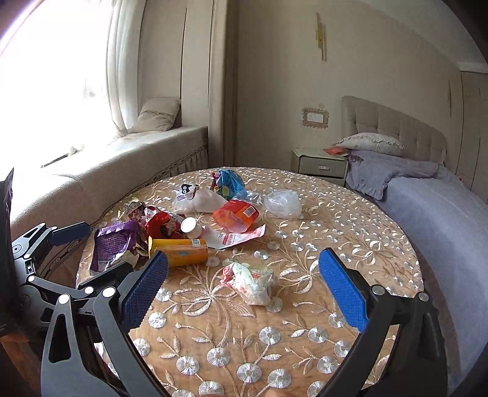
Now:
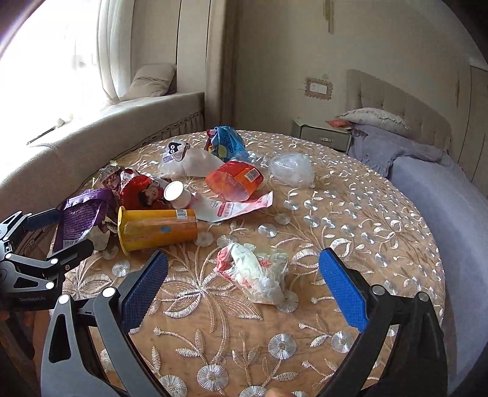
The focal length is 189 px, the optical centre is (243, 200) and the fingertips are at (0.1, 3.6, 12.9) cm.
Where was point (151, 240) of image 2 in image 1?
[172, 261]
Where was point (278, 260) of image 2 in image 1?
[266, 274]
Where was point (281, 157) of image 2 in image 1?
[275, 194]
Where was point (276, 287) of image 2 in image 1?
[263, 290]
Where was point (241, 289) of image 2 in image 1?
[240, 294]
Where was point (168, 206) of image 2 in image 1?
[183, 236]
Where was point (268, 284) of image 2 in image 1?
[257, 288]
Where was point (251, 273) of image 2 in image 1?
[246, 281]
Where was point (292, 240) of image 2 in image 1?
[280, 261]
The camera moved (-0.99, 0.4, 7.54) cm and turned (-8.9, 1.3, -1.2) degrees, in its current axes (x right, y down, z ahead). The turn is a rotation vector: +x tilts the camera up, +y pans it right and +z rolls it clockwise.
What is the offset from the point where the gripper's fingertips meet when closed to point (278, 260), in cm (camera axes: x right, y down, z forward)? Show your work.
Match in image 1: (266, 274)
Lens distortion: too large to triangulate
Depth ≈ 15.9 cm
Right of the camera ≈ 3.1 cm
Down from the camera ≈ 5.3 cm
From the fingertips = (right, down, depth) − fingertips = (3.1, 5.3, 15.9) − (0.1, 3.6, 12.9) = (3.0, 1.7, 3.0) cm
Between the fingers? no
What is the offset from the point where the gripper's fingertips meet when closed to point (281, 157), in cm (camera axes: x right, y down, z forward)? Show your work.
Match in image 1: (275, 194)
Lens distortion: too large to triangulate
Depth ≈ 33.9 cm
Right of the camera ≈ 7.1 cm
Down from the camera ≈ -8.1 cm
From the fingertips = (right, down, depth) − fingertips = (7.1, -8.1, 33.9) − (0.1, 3.6, 12.9) = (7.0, -11.7, 21.0) cm
Between the fingers? no
